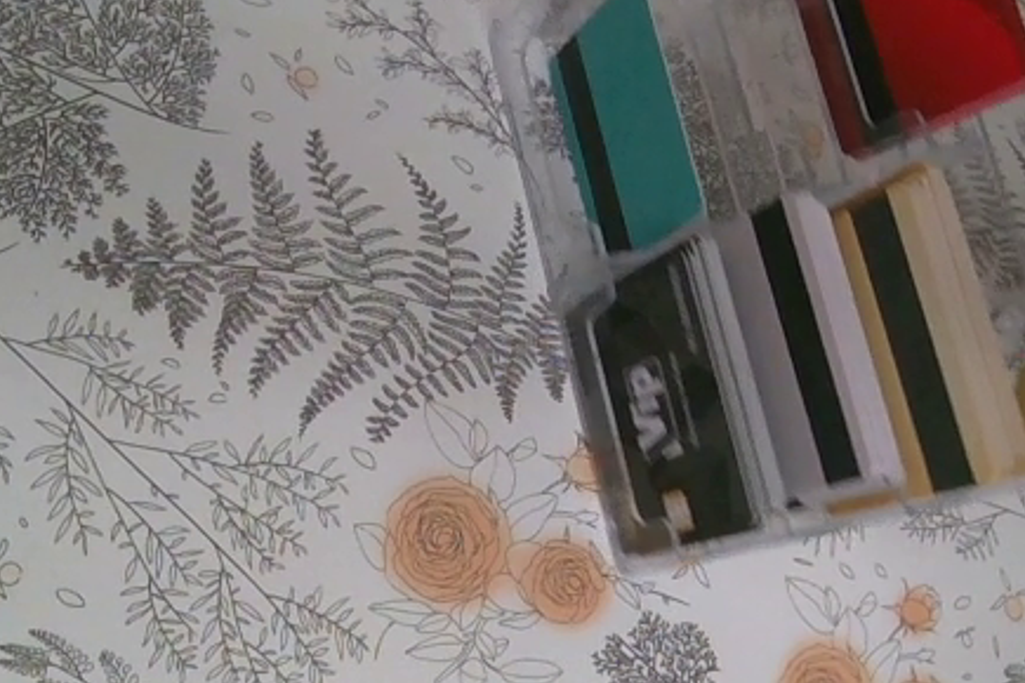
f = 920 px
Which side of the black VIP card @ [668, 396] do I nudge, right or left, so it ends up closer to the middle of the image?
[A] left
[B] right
B
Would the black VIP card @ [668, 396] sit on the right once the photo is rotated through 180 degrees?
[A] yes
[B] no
B
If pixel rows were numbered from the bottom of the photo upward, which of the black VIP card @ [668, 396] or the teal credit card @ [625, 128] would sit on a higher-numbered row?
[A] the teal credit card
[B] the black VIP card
A
